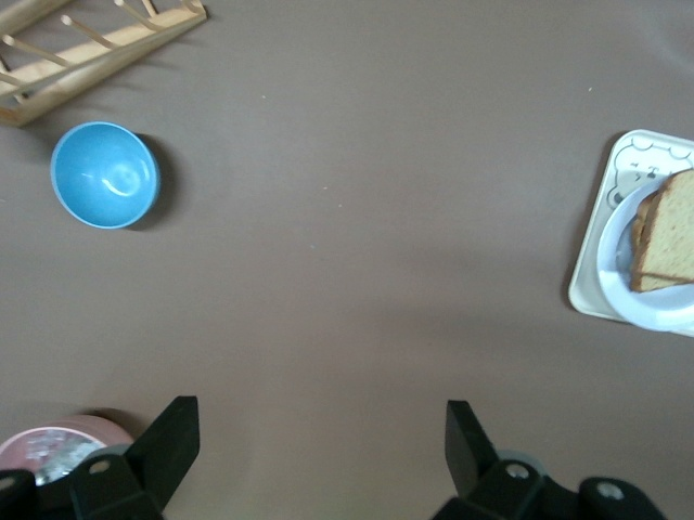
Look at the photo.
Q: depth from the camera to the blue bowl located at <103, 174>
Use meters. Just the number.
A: 0.576
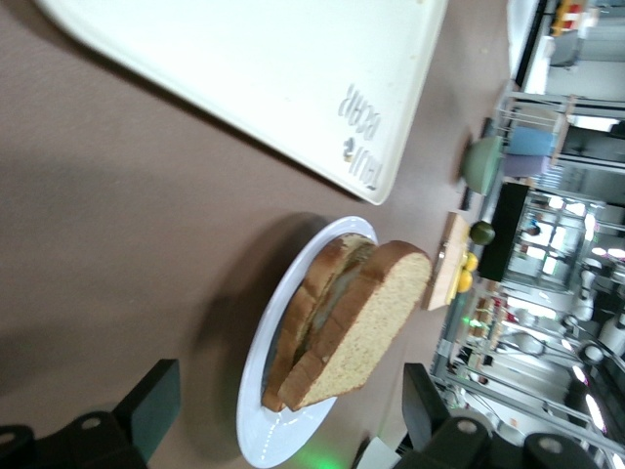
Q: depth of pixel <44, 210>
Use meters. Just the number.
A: 0.144
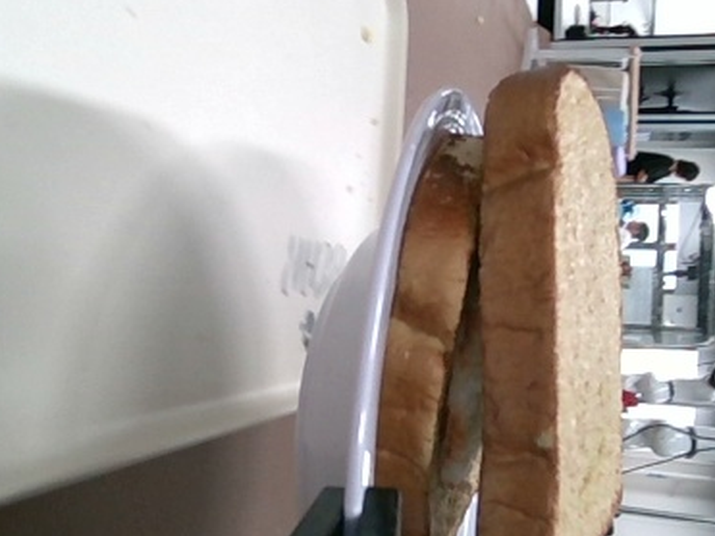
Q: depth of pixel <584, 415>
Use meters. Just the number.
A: 0.190
